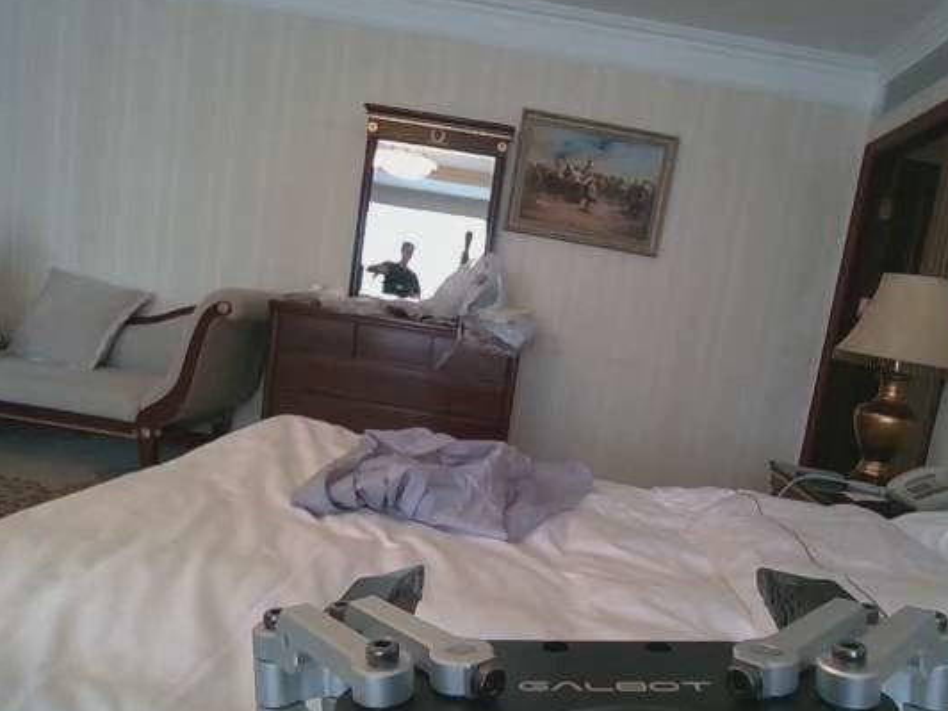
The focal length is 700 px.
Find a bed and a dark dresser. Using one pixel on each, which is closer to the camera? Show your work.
Bed: at (139, 578), depth ≈ 80.7 cm
Dark dresser: at (389, 366), depth ≈ 321.4 cm
Depths: 80.7 < 321.4
Answer: bed
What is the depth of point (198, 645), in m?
0.699
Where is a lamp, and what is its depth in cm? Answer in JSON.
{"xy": [902, 369], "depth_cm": 238.6}
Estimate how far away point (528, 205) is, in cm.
356.0
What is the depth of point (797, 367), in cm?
369.5
